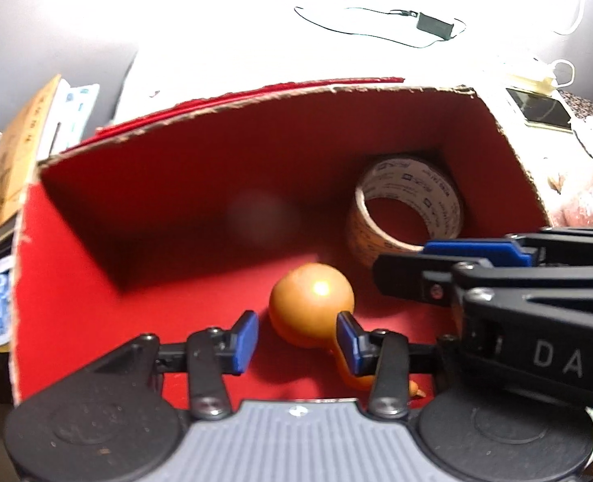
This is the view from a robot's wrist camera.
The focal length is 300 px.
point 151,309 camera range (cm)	22.5
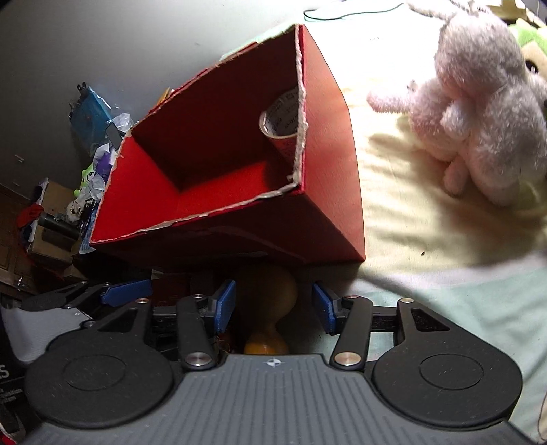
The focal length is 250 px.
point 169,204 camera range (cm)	38.1
